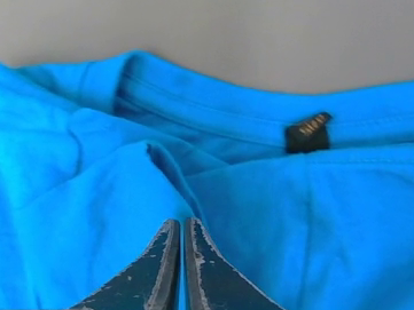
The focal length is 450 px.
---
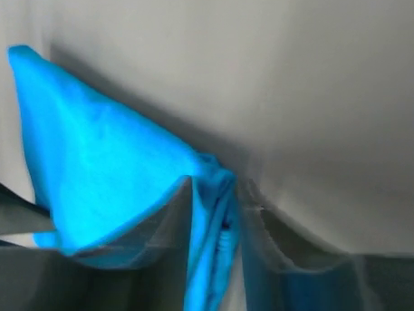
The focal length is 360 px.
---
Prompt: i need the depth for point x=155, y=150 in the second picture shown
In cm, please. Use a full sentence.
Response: From the lens, point x=155, y=150 in the second picture shown is about 16.9 cm away.

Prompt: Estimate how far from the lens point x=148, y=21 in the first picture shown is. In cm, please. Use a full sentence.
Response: Along the camera's viewing axis, point x=148, y=21 in the first picture shown is 19.5 cm out.

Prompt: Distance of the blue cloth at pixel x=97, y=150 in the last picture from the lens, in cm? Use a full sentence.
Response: The blue cloth at pixel x=97, y=150 in the last picture lies at roughly 20.6 cm from the camera.

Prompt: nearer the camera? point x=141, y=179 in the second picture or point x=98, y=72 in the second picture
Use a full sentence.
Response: Weighing point x=141, y=179 in the second picture against point x=98, y=72 in the second picture for camera distance, the nearer is point x=141, y=179 in the second picture.

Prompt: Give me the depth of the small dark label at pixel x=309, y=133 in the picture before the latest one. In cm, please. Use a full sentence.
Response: Relative to the camera, the small dark label at pixel x=309, y=133 in the picture before the latest one sits at a depth of 17.1 cm.

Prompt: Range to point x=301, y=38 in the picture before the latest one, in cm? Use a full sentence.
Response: The depth of point x=301, y=38 in the picture before the latest one is 18.3 cm.

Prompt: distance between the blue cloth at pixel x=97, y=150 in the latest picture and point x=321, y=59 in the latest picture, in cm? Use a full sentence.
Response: The distance separating the blue cloth at pixel x=97, y=150 in the latest picture and point x=321, y=59 in the latest picture is roughly 13.6 cm.

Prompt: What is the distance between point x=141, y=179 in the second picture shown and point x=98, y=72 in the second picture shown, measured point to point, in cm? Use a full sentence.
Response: Point x=141, y=179 in the second picture shown and point x=98, y=72 in the second picture shown sit about 9.8 cm from each other.

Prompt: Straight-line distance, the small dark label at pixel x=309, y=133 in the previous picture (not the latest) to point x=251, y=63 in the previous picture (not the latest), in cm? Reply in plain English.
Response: Straight-line distance, the small dark label at pixel x=309, y=133 in the previous picture (not the latest) to point x=251, y=63 in the previous picture (not the latest): 3.8 cm.

